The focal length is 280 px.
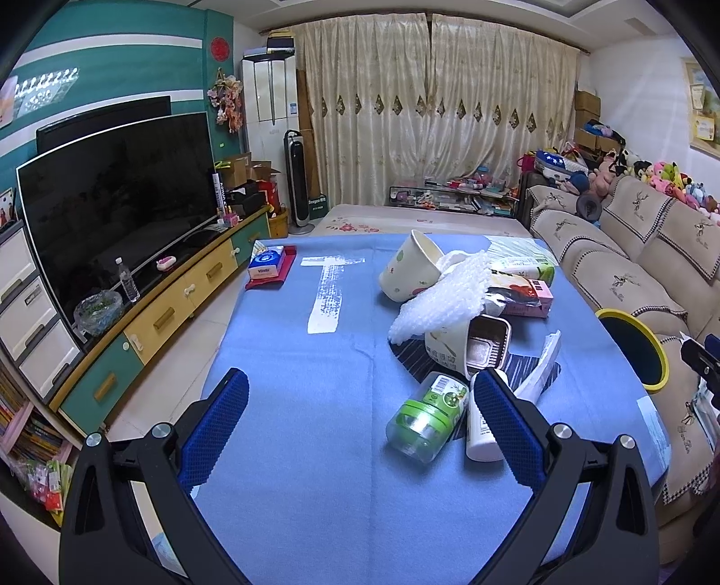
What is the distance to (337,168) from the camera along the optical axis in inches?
108.67

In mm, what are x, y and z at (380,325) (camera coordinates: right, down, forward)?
(31, 38, 369)

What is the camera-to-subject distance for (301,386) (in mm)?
293

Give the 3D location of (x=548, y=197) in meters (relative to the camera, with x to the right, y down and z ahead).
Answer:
(1.526, -0.791, 1.719)

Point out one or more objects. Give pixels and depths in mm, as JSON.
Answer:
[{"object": "blue tablecloth", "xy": [293, 360], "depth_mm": 323}, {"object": "green-lidded jar", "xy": [428, 416], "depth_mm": 204}]

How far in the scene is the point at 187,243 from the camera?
5.094ft

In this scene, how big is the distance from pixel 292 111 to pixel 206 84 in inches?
35.05

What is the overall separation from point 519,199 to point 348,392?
2757 millimetres

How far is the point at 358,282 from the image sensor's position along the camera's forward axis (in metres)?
0.45

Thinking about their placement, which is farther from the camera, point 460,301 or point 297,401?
point 297,401

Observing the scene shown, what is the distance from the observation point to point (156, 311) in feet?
3.82

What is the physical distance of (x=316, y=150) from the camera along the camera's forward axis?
268.1 centimetres

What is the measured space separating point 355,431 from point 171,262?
152.5 cm

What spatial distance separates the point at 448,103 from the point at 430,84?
0.888 ft

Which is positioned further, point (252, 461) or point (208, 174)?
point (208, 174)

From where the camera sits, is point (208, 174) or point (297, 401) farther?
point (208, 174)

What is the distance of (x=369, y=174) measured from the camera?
2.75 m

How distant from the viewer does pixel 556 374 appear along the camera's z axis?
27.4 cm
